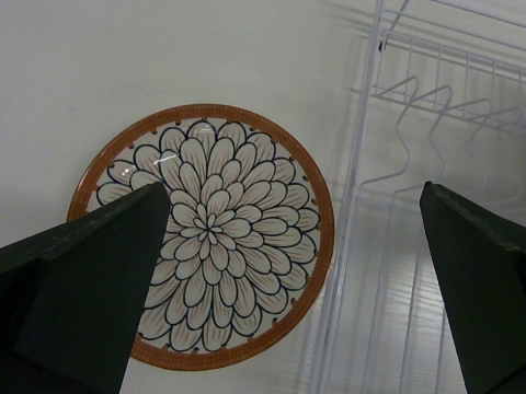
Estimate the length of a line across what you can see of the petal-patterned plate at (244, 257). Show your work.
Actual size ≈ 20.4 cm
Edges: (156, 114), (265, 348)
Size in pixels = √((265 - 156)² + (348 - 114)²) = 258 px
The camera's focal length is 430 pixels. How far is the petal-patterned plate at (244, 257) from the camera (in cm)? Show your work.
Distance from the camera = focal length × actual size / size in pixels = 430 × 20.4 / 258 = 34.0 cm
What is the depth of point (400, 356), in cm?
36.8
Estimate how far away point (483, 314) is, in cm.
9.6
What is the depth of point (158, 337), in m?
0.319
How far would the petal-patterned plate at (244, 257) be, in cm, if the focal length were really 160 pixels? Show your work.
Distance from the camera = focal length × actual size / size in pixels = 160 × 20.4 / 258 = 12.7 cm
